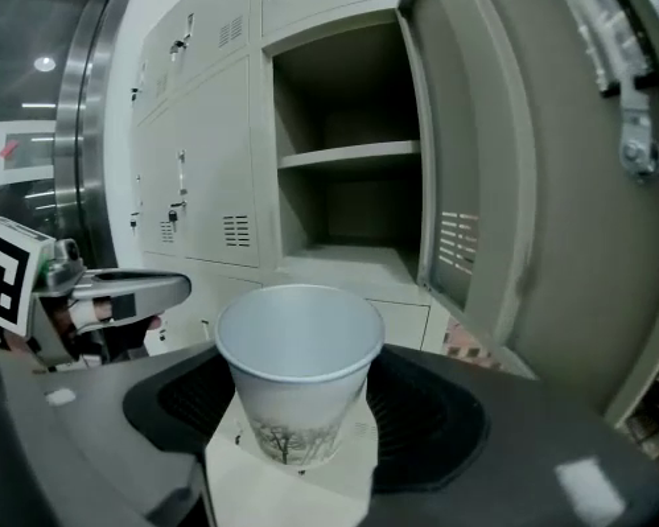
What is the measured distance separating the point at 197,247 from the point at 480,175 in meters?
0.516

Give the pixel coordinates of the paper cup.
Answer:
(299, 359)

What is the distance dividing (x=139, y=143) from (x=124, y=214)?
0.822ft

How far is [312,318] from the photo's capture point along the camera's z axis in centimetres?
9.8

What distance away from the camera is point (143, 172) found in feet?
1.380

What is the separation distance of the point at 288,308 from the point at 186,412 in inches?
2.46

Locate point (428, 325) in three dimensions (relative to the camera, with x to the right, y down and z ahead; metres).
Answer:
(0.148, 0.093, 0.284)

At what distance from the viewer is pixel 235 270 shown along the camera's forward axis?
1.253 ft

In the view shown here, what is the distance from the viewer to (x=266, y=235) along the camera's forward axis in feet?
1.106

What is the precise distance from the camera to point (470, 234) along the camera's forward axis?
0.179 meters

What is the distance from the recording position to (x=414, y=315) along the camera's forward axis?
28.8 centimetres

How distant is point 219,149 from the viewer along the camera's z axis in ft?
1.039

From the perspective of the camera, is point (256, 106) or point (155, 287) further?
point (256, 106)

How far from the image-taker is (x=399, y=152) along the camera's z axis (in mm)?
281

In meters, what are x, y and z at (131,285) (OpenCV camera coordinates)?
(-0.149, 0.020, 0.109)

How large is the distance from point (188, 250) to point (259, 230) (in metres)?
0.243

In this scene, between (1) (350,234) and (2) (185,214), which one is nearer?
(2) (185,214)

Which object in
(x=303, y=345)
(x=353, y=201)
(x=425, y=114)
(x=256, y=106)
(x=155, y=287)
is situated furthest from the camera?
(x=353, y=201)
